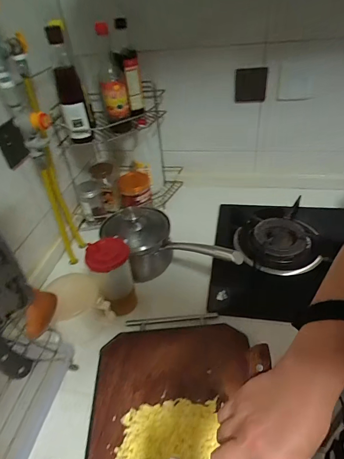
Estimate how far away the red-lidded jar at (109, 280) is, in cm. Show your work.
Endpoints: (105, 237), (117, 316)
Actual size ≈ 16.9 cm
Size in pixels = √((117 - 105)² + (316 - 237)²) = 80 px
Focal length ≈ 310 px
Distance from the camera = focal length · actual size / size in pixels = 310 · 16.9 / 80 = 65.5 cm
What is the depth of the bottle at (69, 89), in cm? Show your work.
Endpoints: (48, 23), (87, 143)
Actual size ≈ 28.7 cm
Size in pixels = √((87 - 48)² + (143 - 23)²) = 126 px
Distance from the camera = focal length · actual size / size in pixels = 310 · 28.7 / 126 = 70.6 cm
